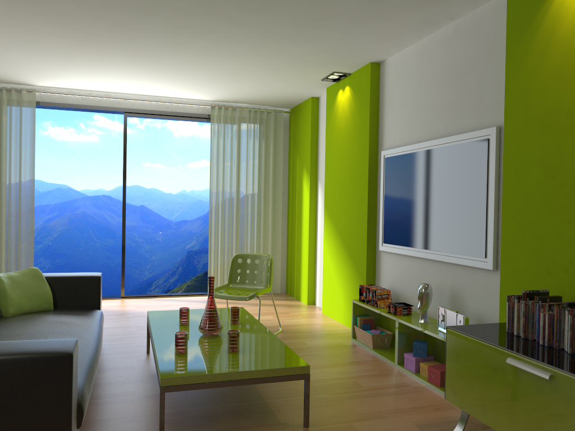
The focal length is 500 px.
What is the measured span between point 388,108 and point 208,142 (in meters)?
8.74

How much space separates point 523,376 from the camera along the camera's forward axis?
222 centimetres

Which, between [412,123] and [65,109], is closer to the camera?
[412,123]

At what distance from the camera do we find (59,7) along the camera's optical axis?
3581 mm

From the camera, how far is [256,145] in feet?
22.5

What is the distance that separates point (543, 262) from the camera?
276 cm

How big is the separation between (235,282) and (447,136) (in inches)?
97.6

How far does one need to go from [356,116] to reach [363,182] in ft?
2.30

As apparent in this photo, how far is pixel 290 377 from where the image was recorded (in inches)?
108

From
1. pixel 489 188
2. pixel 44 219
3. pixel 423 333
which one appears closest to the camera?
pixel 489 188

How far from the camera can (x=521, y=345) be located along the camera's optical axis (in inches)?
93.8

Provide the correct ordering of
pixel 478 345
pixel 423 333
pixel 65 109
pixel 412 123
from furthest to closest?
pixel 65 109, pixel 412 123, pixel 423 333, pixel 478 345

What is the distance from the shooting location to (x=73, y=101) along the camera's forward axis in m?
6.26

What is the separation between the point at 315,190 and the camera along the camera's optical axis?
6.32m

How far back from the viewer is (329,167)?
18.6ft

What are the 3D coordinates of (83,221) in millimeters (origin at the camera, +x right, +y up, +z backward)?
(-4918, -156, -11999)

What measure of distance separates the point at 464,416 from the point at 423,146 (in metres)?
2.11

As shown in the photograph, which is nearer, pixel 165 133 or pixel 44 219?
pixel 44 219

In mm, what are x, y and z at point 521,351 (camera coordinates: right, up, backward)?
(1079, -625, -2296)

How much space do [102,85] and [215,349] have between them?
4.11 metres

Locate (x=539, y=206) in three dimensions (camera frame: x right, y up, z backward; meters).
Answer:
(1.41, 0.05, -2.79)

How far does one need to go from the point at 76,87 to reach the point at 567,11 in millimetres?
5288

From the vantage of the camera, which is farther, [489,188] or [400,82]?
[400,82]
